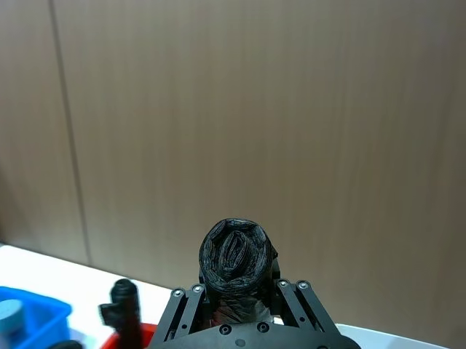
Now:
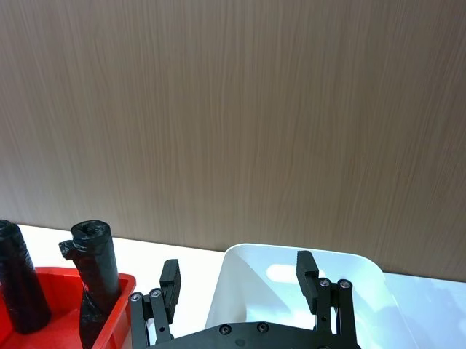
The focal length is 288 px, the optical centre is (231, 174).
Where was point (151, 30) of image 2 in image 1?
[257, 118]
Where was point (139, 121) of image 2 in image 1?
[235, 193]
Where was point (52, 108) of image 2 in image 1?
[160, 177]
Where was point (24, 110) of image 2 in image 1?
[136, 177]
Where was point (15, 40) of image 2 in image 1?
[142, 123]
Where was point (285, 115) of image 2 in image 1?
[379, 198]
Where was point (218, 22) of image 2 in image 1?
[319, 115]
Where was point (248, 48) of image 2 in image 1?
[345, 136]
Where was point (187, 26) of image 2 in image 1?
[289, 117]
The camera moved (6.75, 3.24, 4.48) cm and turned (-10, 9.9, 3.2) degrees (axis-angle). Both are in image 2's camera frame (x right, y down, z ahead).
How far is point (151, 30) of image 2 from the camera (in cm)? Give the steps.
Match in image 1: (257, 118)
Lens distortion: small
Corrected for the turn = (257, 118) rotated by (10, -9.9, -3.2) degrees = (202, 63)
Shift in x = 202 − 151 = 51 px
Pixels from centre = 202 − 231 = -29 px
Depth = (focal length × move right − pixels from centre × move ahead) ÷ shift = (288 × 6.75 − (-29) × 4.48) ÷ 51 = (1944 − (-129.92)) ÷ 51 = 2073.92 ÷ 51 = 40.7 cm
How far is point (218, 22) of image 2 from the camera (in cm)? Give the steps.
Match in image 1: (319, 115)
Lens distortion: small
Corrected for the turn = (319, 115) rotated by (10, -9.9, -3.2) degrees = (265, 60)
Shift in x = 265 − 218 = 47 px
Pixels from centre = 265 − 231 = 34 px
Depth = (focal length × move right − pixels from centre × move ahead) ÷ shift = (288 × 6.75 − 34 × 4.48) ÷ 47 = (1944 − 152.32) ÷ 47 = 1791.68 ÷ 47 = 38.1 cm
